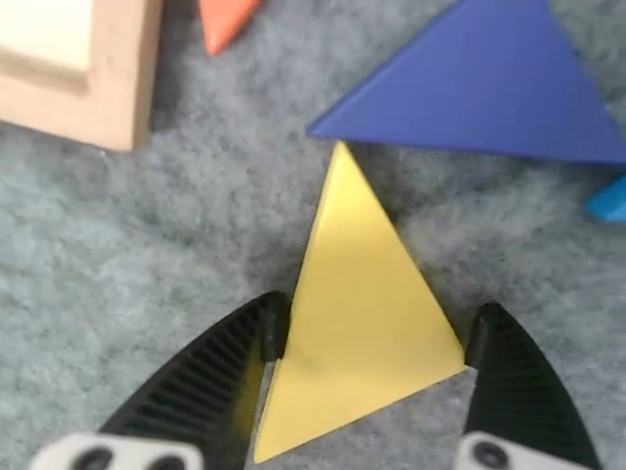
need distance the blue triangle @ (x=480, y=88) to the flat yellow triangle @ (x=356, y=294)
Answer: 2.1 inches
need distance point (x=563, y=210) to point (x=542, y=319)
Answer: 1.2 inches
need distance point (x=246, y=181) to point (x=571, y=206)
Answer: 2.9 inches
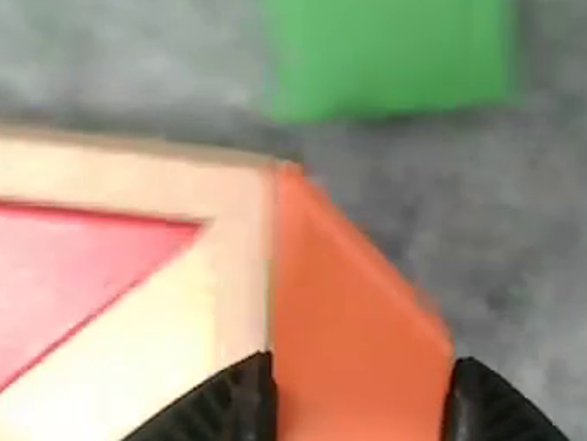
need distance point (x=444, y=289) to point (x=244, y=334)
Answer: 1.4 inches
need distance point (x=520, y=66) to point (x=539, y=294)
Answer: 1.6 inches
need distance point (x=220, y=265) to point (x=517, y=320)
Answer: 2.2 inches
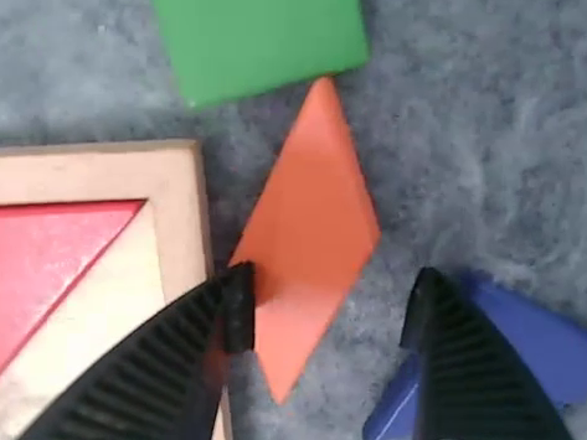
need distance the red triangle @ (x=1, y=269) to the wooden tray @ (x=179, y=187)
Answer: 1.7 inches
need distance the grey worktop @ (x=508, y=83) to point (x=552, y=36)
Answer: 0.4 inches
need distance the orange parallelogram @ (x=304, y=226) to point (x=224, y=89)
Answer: 1.2 inches
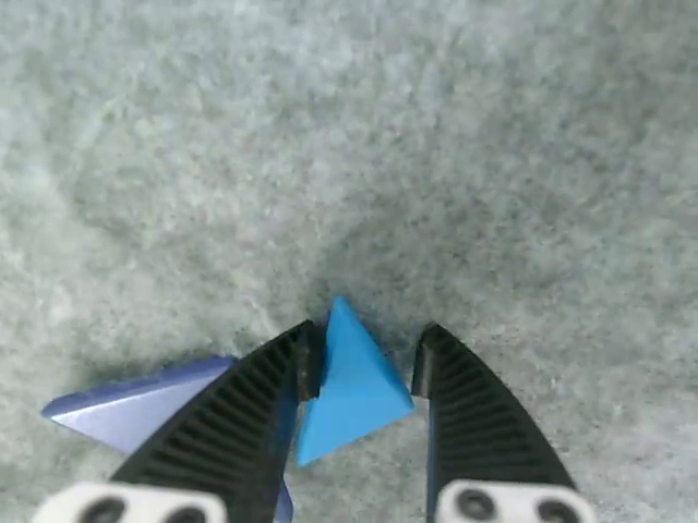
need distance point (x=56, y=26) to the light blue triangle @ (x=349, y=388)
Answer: 3.7 inches
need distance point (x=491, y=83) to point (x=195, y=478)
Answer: 3.3 inches
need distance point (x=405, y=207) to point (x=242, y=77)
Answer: 1.6 inches
